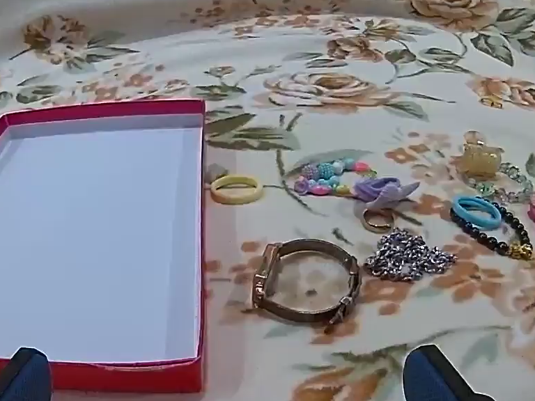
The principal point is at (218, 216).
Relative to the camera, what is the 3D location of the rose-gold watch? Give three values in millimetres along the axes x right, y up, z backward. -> (47, -11, -263)
